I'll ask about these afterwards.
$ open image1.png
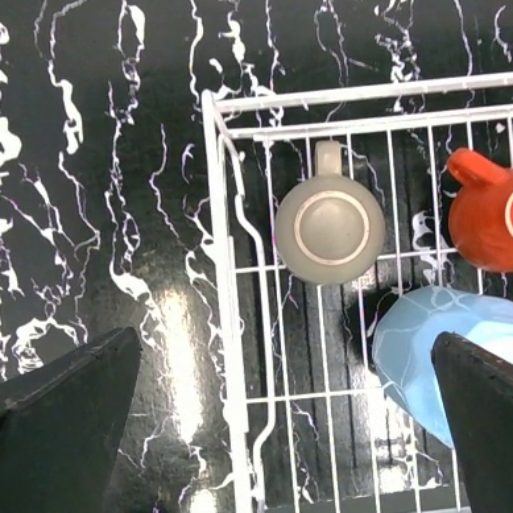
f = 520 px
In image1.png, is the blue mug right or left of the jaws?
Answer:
Right
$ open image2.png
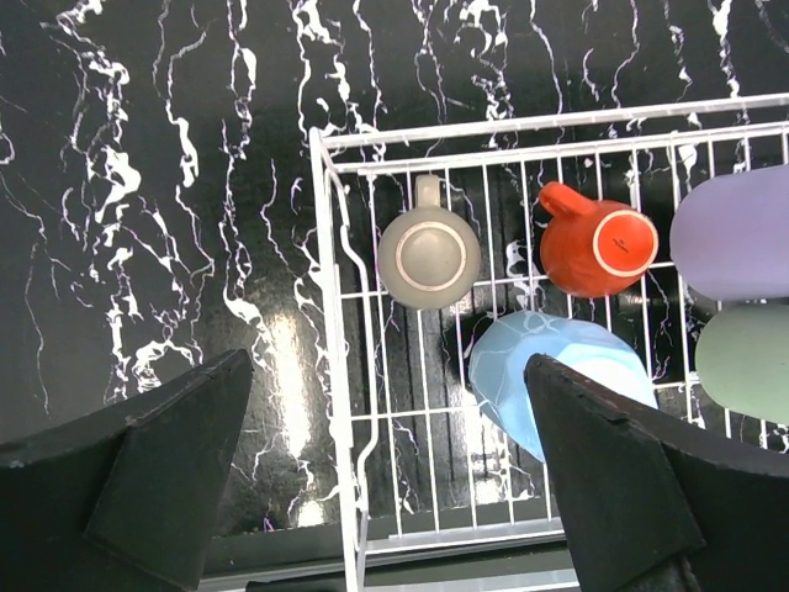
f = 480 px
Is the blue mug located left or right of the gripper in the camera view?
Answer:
Right
